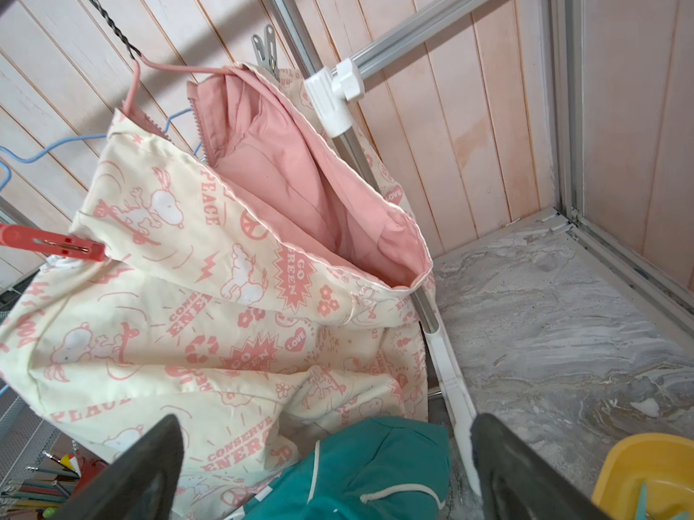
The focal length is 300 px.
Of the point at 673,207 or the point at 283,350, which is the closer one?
the point at 283,350

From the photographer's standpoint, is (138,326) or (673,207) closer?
(138,326)

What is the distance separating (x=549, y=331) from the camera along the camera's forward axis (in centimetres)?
44.9

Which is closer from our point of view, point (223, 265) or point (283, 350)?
point (223, 265)

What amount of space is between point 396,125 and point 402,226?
12.49 inches

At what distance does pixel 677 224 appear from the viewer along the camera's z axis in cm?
42.4

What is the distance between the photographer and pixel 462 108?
19.77 inches

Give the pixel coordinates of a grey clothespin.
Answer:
[267,45]

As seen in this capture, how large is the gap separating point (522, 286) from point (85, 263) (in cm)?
56.4

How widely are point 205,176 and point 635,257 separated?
60.0 cm

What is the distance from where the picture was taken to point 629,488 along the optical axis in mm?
310

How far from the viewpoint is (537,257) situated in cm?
53.5

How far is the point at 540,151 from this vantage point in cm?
54.5

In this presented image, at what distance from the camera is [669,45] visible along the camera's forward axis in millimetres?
344

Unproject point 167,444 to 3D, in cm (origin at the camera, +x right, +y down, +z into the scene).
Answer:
(-5.1, 4.9, 8.3)

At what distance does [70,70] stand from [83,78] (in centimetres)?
1.7

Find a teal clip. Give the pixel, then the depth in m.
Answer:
(641,515), 0.294 m

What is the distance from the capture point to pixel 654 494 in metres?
0.30

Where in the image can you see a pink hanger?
(137, 73)

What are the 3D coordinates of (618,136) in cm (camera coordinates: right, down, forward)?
(38.1, -16.2, 45.0)
